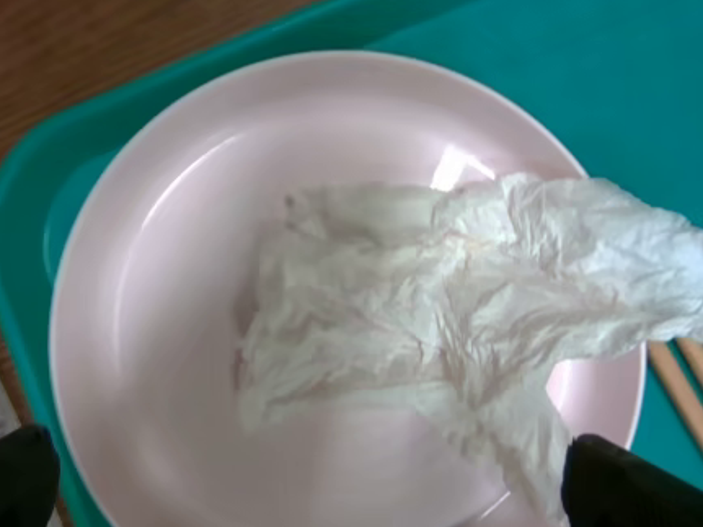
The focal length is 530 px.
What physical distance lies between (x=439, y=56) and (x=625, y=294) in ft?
0.33

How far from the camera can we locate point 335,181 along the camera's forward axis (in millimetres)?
187

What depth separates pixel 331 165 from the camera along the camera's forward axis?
0.19 metres

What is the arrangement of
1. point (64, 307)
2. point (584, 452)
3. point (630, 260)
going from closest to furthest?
point (584, 452), point (630, 260), point (64, 307)

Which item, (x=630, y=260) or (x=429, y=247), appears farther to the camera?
(x=429, y=247)

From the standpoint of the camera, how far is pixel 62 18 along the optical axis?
0.627 feet

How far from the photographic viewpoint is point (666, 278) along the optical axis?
0.505 feet

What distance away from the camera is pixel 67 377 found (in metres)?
0.18

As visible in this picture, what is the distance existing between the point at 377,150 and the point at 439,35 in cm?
4.6

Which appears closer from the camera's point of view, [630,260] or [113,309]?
[630,260]

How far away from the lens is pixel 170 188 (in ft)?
0.61

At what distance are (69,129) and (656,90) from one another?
0.20m

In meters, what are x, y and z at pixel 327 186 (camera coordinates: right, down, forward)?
(-0.009, -0.027, 0.187)

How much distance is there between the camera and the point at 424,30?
0.19m

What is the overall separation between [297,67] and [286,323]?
3.43 inches

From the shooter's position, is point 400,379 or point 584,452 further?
point 400,379

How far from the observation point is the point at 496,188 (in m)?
0.18

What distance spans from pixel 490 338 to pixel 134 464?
13.1 cm

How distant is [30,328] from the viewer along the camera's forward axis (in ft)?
0.59

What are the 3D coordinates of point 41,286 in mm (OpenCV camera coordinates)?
(-115, 8, 189)

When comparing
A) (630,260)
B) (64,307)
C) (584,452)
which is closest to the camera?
(584,452)

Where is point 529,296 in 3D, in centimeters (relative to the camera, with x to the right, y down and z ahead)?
(5.7, 1.0, 17.4)

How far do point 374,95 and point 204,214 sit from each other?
0.07 meters
